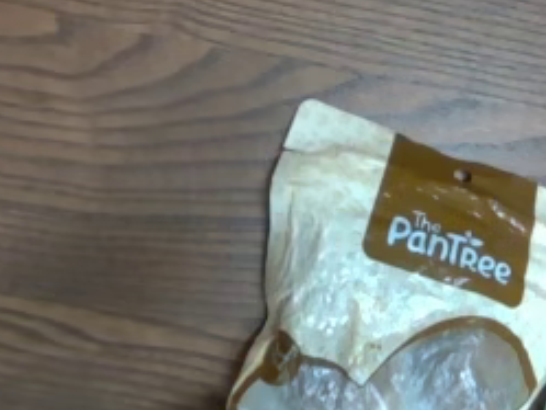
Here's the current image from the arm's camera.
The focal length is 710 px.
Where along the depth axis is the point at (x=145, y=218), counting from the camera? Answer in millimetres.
Estimated at 316 mm.

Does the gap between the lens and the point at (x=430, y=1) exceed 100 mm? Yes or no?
yes

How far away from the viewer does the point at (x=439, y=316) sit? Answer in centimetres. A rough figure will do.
Looks like 27 cm.

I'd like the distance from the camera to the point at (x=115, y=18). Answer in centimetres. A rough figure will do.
Its depth is about 32 cm.

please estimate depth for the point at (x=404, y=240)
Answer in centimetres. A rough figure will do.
About 28 cm from the camera.

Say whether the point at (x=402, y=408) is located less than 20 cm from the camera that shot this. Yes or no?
no

